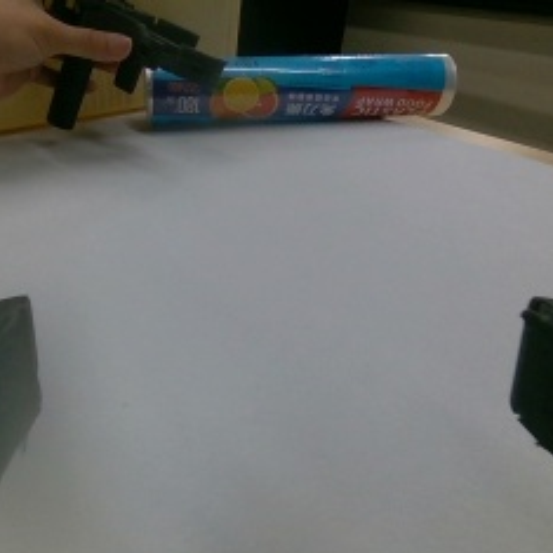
In the real world, how long is the blue roll? [centimeters] Answer: 29.8
Looking at the blue roll, how wide is it? [centimeters] Answer: 5.8
what depth is the blue roll at
[centimeters] Answer: 47.8
